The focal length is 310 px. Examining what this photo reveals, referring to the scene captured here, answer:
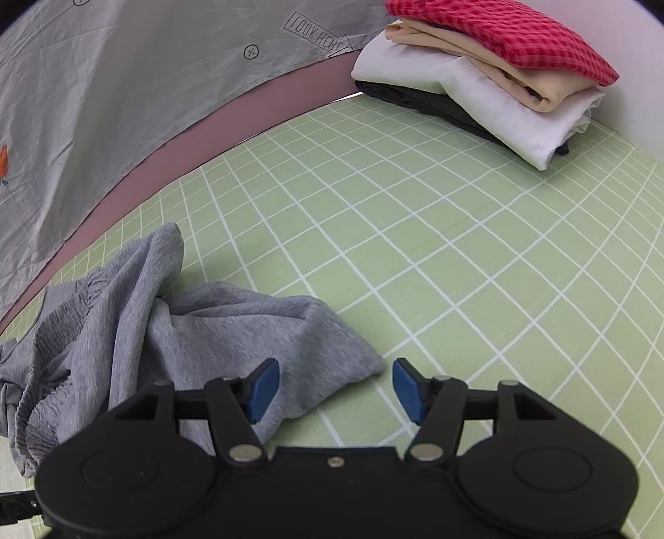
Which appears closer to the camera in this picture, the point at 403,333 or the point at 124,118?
the point at 403,333

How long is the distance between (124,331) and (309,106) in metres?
0.450

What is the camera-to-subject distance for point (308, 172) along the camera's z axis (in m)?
0.338

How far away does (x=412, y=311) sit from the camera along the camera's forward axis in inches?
8.23

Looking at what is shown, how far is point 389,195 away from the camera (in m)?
0.286

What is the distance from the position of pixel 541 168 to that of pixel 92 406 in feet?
1.422

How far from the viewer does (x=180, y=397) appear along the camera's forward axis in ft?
0.265

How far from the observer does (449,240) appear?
0.239m

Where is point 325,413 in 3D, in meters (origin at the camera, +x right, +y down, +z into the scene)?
(-0.008, 0.078, 0.179)

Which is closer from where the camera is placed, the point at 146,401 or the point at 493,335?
the point at 146,401

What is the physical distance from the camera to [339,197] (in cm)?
29.8

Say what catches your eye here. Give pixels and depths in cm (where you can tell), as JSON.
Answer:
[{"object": "grey printed sheet", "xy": [103, 91]}, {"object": "grey shorts", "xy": [232, 332], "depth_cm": 20.0}]

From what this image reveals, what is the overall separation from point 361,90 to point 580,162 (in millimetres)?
369

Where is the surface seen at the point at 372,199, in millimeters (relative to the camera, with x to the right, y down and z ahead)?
(32, -85, 287)

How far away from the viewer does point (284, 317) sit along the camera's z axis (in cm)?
19.2

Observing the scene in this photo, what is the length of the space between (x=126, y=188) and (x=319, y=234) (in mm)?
355

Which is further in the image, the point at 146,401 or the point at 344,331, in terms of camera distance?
the point at 344,331

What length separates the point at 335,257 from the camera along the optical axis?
0.828 feet
